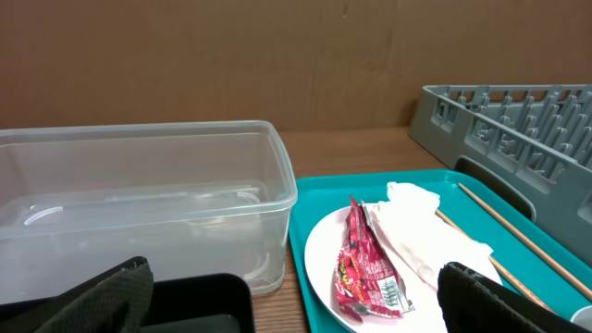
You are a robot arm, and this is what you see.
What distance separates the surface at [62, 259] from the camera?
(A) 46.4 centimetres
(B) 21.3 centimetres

B

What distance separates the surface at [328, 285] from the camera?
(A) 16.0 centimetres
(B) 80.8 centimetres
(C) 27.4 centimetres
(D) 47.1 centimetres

C

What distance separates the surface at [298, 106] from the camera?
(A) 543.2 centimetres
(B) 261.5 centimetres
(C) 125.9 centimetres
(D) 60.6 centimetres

D

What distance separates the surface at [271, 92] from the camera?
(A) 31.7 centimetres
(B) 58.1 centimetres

B

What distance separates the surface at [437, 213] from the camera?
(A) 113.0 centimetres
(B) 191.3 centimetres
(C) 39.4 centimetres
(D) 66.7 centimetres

C

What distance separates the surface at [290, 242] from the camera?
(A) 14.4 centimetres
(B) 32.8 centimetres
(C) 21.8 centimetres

B

